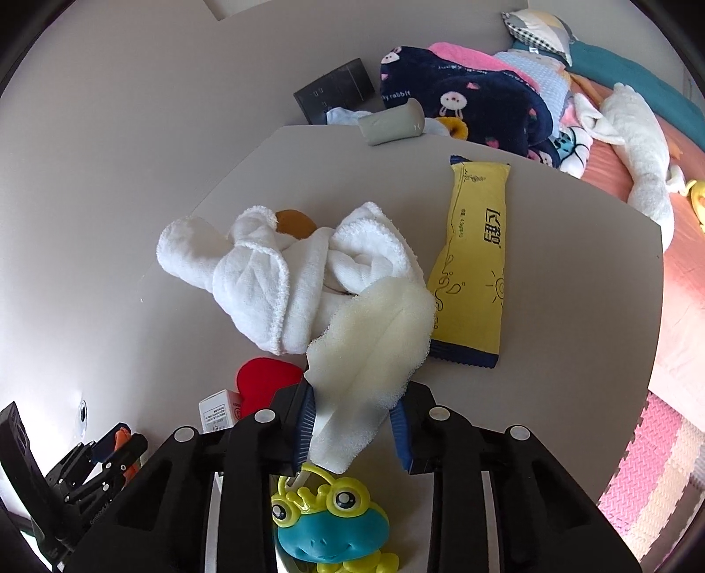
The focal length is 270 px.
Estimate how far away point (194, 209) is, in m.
0.326
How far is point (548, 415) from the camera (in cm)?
9.9
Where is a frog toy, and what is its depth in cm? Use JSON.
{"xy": [336, 528], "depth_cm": 8.4}
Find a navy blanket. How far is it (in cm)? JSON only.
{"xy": [502, 112], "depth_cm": 27.1}
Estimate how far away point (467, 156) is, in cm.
19.5
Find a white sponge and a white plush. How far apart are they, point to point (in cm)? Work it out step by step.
White sponge: at (363, 361), depth ≈ 9.7 cm
White plush: at (280, 287), depth ≈ 11.5 cm
Difference in the image plane ≈ 4.5 cm
Depth difference = 11.5 - 9.7 = 1.8 cm
Distance = √(difference in the image plane² + depth difference²) = √(4.5² + 1.8²) = 4.8 cm
